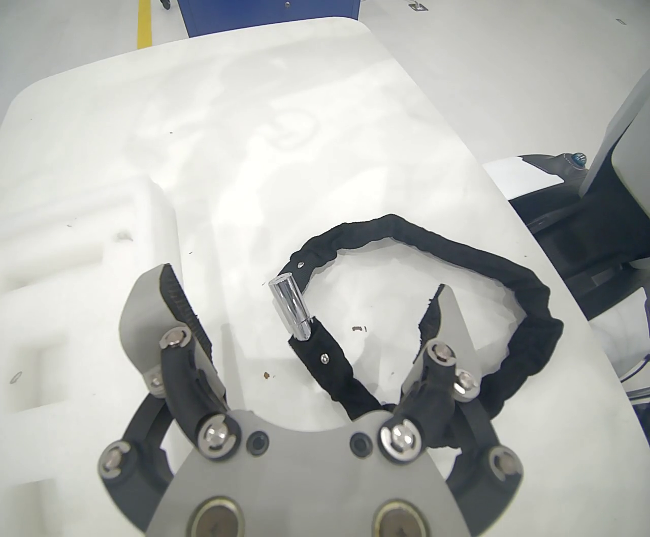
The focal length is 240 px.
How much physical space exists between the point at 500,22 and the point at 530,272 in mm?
2847

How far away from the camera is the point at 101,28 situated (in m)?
1.502

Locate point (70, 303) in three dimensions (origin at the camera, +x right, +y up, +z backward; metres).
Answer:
(-0.186, -0.023, -0.177)

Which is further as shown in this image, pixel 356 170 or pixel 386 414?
pixel 356 170

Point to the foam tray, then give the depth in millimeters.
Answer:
[60,265], 191 millimeters

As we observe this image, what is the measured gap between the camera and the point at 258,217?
0.812 ft

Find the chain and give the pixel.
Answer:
(457, 254)

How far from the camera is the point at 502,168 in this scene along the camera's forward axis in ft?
2.063

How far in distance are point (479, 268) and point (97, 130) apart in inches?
18.55

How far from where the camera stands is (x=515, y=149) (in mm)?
1156

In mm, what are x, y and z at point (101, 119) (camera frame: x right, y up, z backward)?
(-281, 206, -304)

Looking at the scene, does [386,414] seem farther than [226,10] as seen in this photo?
No

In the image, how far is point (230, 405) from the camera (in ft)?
0.588

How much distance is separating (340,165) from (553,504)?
0.350 metres

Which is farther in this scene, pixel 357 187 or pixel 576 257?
pixel 576 257

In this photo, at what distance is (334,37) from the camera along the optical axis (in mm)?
381

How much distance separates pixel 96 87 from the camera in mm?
330

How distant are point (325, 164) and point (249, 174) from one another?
0.086 metres

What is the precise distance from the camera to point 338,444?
58 mm
